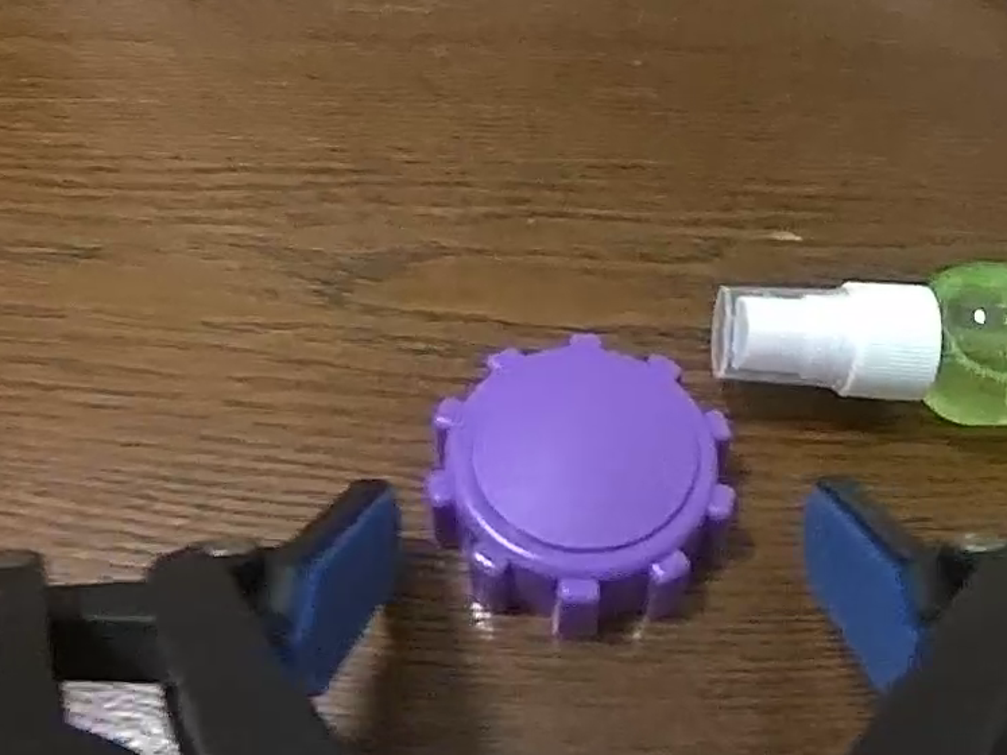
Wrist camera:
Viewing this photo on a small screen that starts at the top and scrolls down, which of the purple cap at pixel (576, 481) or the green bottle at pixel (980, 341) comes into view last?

the purple cap

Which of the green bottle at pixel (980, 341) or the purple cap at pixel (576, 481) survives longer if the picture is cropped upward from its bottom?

the green bottle

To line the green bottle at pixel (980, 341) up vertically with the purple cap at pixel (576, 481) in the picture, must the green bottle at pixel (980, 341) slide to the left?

yes

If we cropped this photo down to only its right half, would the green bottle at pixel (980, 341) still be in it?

yes

